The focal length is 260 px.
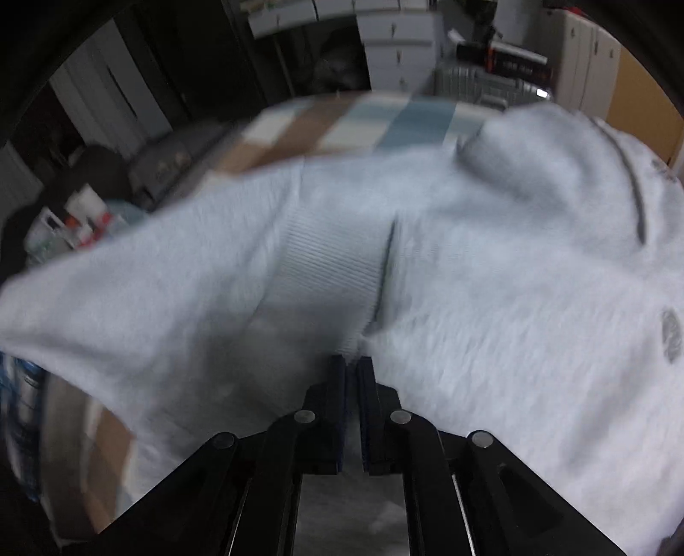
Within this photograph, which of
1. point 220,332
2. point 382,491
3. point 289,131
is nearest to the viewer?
point 382,491

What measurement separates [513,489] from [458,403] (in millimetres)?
59

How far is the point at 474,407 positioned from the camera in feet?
0.345

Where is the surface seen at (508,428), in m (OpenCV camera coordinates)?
(0.077, 0.065, 0.098)

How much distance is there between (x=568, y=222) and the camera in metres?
0.131

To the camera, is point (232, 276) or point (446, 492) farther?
point (232, 276)

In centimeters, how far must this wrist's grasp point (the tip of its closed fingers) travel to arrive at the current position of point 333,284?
4.4

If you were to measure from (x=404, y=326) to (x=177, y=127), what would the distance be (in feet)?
8.722

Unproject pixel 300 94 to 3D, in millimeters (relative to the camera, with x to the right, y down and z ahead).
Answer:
(-282, -1147, 1179)

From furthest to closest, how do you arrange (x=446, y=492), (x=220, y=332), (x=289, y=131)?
(x=289, y=131), (x=220, y=332), (x=446, y=492)

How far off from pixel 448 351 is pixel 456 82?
101.2 centimetres

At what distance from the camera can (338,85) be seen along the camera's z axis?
1070 mm

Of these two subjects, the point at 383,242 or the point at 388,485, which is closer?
the point at 388,485

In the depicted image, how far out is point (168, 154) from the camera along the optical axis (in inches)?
53.96

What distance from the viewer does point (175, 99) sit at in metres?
1.359

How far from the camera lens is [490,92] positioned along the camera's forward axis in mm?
616

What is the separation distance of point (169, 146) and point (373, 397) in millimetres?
2348

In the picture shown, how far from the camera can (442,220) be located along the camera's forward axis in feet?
0.484

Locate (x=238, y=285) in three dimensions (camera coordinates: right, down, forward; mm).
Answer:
(-65, -5, 145)

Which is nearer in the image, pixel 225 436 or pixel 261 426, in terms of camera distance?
pixel 225 436

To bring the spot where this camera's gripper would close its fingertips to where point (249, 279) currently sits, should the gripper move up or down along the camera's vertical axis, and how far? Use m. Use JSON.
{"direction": "up", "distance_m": 0.045}

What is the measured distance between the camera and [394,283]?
13.0 centimetres

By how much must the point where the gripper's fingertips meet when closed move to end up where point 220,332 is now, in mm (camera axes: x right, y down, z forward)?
(-74, -15, 6)

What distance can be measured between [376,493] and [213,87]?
199.9cm

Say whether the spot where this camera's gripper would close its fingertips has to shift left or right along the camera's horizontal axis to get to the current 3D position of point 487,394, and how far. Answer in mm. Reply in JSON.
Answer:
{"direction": "right", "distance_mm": 65}

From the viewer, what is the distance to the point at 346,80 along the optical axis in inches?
40.48

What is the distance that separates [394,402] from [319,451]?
34 mm
